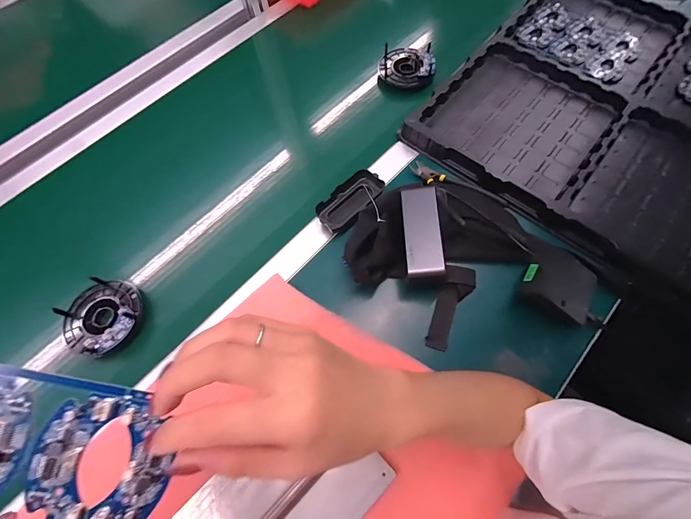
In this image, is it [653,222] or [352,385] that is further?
[653,222]

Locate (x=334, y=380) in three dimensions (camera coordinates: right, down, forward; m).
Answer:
(-0.006, 0.065, 0.180)

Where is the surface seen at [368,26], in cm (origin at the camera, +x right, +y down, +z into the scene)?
(6.9, -68.1, 98.8)

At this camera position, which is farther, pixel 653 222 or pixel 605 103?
pixel 605 103

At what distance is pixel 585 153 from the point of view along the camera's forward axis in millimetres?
534

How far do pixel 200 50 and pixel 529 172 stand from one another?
697 mm

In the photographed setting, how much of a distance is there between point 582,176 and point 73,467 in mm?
624

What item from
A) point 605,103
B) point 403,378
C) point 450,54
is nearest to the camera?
point 403,378

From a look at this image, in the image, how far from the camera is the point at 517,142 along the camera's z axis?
55.2cm

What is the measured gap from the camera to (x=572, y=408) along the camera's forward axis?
0.29 meters

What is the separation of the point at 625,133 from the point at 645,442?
49.7cm

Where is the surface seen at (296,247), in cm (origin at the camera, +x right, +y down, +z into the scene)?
(-7.7, -1.9, 52.8)

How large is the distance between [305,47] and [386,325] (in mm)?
820

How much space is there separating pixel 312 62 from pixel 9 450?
104.0 centimetres

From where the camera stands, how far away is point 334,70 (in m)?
1.03

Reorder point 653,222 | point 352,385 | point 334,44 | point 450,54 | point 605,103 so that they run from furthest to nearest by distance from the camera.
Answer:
point 450,54 > point 334,44 > point 605,103 > point 653,222 > point 352,385

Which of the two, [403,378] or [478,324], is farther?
[478,324]

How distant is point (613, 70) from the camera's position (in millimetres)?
608

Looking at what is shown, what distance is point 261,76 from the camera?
839 millimetres

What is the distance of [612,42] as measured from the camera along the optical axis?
621mm

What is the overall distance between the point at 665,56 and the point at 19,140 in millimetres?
1154

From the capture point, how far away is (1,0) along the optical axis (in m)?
0.78

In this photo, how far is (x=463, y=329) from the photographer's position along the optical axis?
0.44 meters
